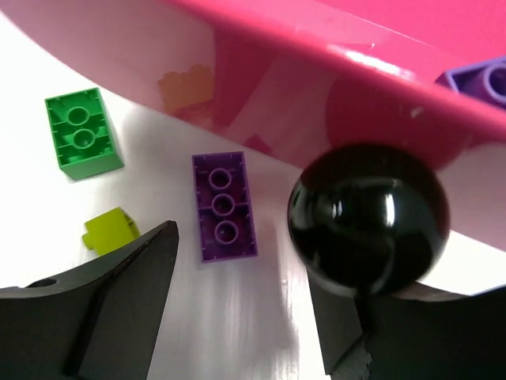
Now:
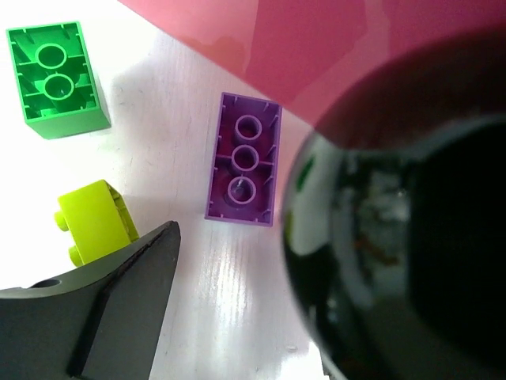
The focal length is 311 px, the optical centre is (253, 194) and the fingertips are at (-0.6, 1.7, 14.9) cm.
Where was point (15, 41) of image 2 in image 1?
[51, 107]
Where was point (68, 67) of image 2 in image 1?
[90, 123]
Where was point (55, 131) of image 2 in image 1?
[81, 172]
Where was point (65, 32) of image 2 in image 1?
[88, 96]
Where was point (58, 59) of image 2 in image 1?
[82, 118]
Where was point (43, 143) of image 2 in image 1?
[73, 184]
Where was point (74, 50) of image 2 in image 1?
[95, 109]
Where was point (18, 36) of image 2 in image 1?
[54, 103]
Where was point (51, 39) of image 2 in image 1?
[78, 103]
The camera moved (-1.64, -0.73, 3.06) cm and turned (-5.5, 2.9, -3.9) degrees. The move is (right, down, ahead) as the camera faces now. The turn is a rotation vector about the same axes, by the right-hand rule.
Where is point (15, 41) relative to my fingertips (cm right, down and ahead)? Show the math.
In image 1: (51, 107)
Lens distortion: small
Without the rotation = (51, 107) rotated by (5.5, -2.9, 3.9) degrees = (28, 55)
Shift in y = 55 - 41 = 14 px
Pixels from centre = 55 - 194 = -139 px
Depth = (focal length * move down - pixels from centre * move ahead) / shift = (311 * (-0.73) - (-139) * 3.06) / 14 = (-227.03 - (-425.34)) / 14 = 198.31 / 14 = 14.2 cm
Right of the camera = (x - centre x) * depth / focal length = (15 - 253) * 14.2 / 311 = -10.9 cm
Down from the camera = (y - centre y) * depth / focal length = (41 - 194) * 14.2 / 311 = -7.0 cm
Offset = (right, down, depth) - fingertips = (-10.9, -7.0, 14.2) - (-0.6, 1.7, 14.9) = (-10.3, -8.7, -0.7) cm
Between the fingers? no
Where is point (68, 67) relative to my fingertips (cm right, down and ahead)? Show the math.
In image 1: (90, 123)
Lens distortion: small
Without the rotation = (90, 123) rotated by (5.5, -2.9, 3.9) degrees = (71, 76)
Shift in y = 76 - 67 = 9 px, too small to triangulate
Estimated depth: about 14.5 cm
Right of the camera: about -8.8 cm
Down from the camera: about -6.0 cm
Offset = (right, down, depth) - fingertips = (-8.8, -6.0, 14.5) - (-0.6, 1.7, 14.9) = (-8.2, -7.7, -0.4) cm
Between the fingers? no
